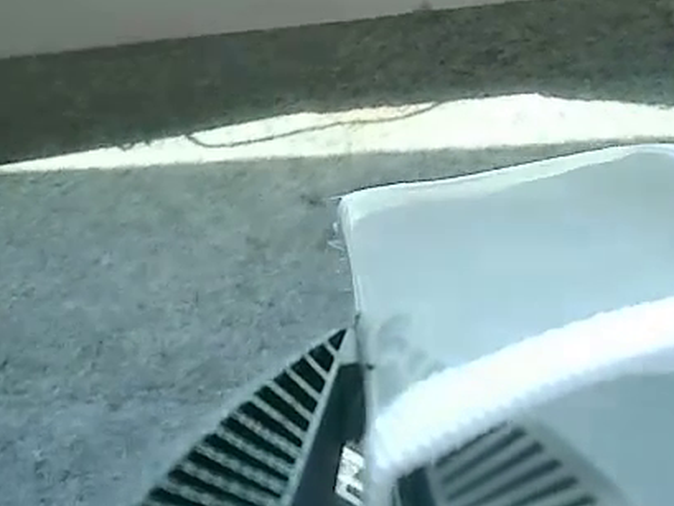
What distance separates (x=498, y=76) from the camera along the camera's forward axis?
450 mm

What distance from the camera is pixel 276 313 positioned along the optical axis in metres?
0.362

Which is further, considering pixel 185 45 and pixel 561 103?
pixel 185 45

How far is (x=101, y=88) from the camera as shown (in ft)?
1.748

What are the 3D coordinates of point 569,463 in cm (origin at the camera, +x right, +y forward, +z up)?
(2.9, 9.1, -2.6)

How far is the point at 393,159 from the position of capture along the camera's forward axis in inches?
16.52

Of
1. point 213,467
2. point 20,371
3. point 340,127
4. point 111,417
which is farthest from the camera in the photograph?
point 340,127

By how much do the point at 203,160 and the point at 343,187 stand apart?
0.313ft

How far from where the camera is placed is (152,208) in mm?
434

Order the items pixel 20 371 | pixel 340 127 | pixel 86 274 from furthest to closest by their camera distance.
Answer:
pixel 340 127 > pixel 86 274 > pixel 20 371

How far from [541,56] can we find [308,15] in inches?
6.88

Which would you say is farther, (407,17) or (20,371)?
(407,17)

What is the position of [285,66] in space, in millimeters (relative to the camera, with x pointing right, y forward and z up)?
(-35, 506, 126)

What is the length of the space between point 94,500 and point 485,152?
0.253 metres

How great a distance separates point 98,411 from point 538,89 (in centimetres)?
29.3

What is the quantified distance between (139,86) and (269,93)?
99 mm

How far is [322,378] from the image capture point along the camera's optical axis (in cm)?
11.9

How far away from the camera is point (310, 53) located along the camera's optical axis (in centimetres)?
51.1

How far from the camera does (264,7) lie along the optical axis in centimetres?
53.5

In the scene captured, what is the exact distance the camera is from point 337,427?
0.113 metres

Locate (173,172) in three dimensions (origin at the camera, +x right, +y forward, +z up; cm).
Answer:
(-9.7, 45.3, 4.8)

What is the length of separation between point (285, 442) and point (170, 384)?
10.12 inches

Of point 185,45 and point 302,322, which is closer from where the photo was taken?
point 302,322
